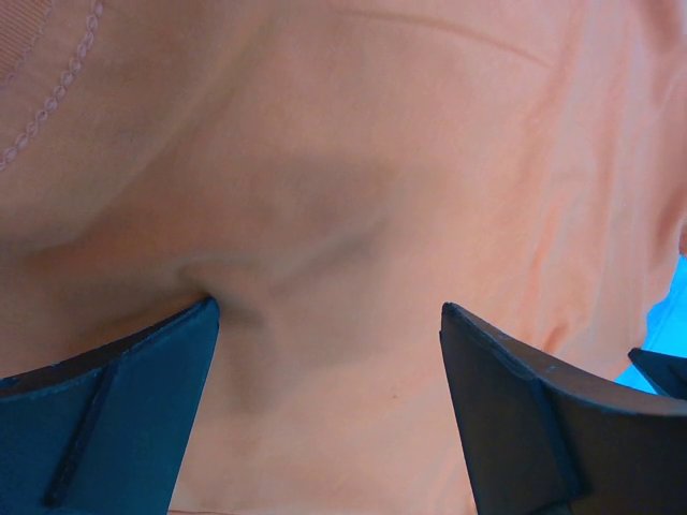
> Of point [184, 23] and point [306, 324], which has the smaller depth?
point [184, 23]
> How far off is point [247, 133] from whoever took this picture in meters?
0.135 meters
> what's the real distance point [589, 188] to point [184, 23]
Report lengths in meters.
0.280 meters
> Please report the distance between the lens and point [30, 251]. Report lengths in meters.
0.112 meters
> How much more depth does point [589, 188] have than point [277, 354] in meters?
0.111 meters
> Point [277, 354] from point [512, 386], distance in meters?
0.114 meters
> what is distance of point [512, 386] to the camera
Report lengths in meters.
0.086 meters
